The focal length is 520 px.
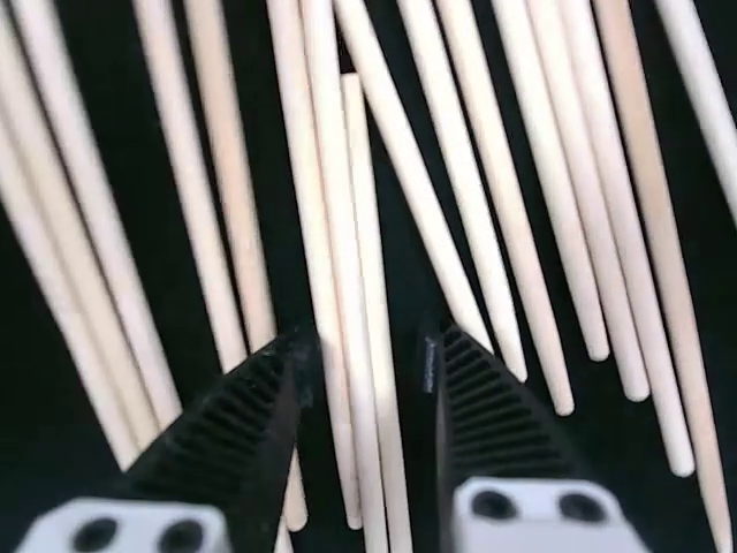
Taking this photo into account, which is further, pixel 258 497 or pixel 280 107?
pixel 280 107

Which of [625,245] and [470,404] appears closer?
[470,404]

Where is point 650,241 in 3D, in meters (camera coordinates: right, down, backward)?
(0.068, -0.007, -0.123)

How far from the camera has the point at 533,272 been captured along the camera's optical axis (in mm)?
121

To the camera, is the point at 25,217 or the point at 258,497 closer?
the point at 258,497

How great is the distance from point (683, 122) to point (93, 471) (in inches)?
6.24

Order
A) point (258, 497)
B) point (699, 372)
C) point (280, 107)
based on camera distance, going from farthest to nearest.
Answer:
point (699, 372), point (280, 107), point (258, 497)

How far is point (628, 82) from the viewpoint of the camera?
0.11m

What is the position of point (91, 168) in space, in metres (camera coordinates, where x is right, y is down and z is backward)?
(-0.055, -0.020, -0.107)

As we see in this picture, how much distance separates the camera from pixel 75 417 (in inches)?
4.83

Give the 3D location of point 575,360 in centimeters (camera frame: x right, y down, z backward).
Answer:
(5.3, 2.3, -13.1)

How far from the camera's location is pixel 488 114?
11.0 centimetres

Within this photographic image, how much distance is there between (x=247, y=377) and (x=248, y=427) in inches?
0.55

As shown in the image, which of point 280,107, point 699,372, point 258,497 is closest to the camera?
point 258,497

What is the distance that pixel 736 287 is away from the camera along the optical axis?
129mm

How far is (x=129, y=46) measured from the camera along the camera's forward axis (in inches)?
4.00

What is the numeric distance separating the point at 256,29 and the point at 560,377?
104 millimetres

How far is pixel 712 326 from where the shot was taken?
132mm

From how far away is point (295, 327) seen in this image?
0.12 m

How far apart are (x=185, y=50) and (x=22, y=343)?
7.4 centimetres

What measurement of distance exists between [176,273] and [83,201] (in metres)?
0.02

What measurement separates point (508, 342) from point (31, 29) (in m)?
0.12

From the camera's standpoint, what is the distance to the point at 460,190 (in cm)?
11.4
